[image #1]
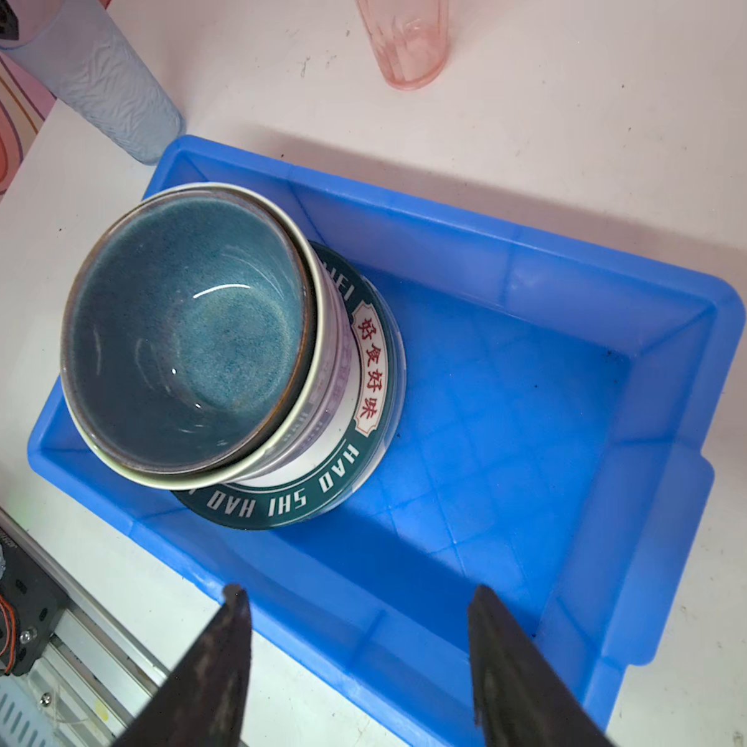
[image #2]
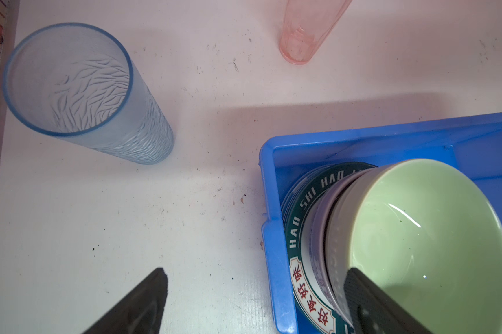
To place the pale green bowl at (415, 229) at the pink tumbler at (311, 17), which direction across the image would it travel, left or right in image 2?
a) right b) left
b)

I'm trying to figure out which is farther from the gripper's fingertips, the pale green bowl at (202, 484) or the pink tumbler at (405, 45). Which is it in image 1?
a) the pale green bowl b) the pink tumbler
b)

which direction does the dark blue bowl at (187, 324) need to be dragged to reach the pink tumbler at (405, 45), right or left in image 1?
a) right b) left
a)

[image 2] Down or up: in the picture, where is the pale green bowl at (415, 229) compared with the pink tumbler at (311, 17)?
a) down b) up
a)

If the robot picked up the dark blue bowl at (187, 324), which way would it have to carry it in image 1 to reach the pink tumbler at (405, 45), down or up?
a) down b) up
b)

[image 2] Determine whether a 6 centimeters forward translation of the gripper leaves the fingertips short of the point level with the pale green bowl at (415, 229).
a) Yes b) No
a)

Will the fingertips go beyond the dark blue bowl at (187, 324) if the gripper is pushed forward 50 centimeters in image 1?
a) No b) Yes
b)

